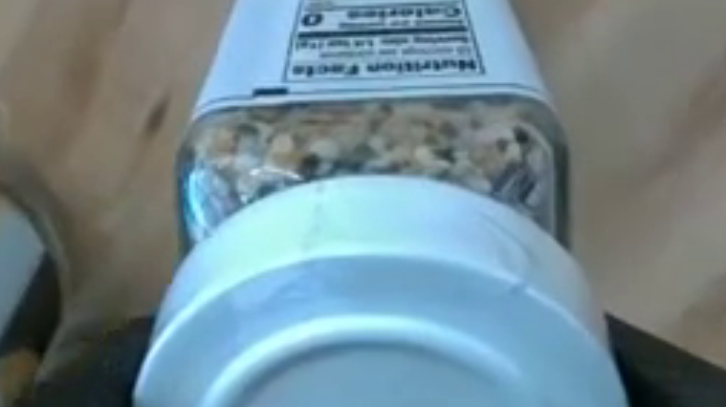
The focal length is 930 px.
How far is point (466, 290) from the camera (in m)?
0.075
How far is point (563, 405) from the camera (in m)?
0.078
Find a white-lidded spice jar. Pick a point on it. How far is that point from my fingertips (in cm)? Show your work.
Where the fingertips would meet: at (356, 351), depth ≈ 11.0 cm
White-lidded spice jar: at (383, 405), depth ≈ 8.0 cm
Ahead = object depth − fingertip depth = 8.0 − 11.0 = -3.0 cm
Right of the fingertips ≈ 0.0 cm
Down from the fingertips ≈ 0.0 cm
Straight-line distance = √(ahead² + right² + down²) = √((-3.0)² + 0.0² + 0.0²) = 3.0 cm
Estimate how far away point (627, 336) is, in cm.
9.4
